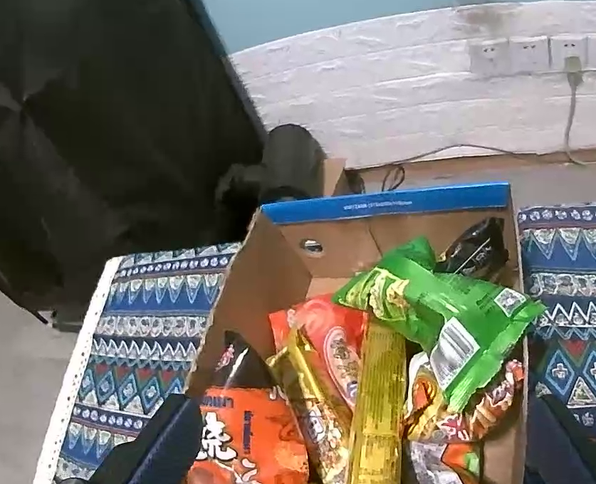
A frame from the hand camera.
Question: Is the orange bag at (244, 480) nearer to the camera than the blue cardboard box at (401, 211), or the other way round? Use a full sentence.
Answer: Between the blue cardboard box at (401, 211) and the orange bag at (244, 480), the lens is nearest to the orange bag.

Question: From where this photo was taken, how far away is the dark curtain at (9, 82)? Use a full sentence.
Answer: The distance between the camera and the dark curtain at (9, 82) comes out to 45.0 centimeters.

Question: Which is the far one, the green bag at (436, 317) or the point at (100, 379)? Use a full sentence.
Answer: From the camera's viewpoint, the farther of the green bag at (436, 317) and the point at (100, 379) is the point at (100, 379).

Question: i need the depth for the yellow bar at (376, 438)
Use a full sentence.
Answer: From the viewpoint of this photo, the yellow bar at (376, 438) is 25.0 centimeters away.

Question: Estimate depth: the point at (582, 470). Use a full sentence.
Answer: From where the picture was taken, the point at (582, 470) is about 6.5 centimeters away.

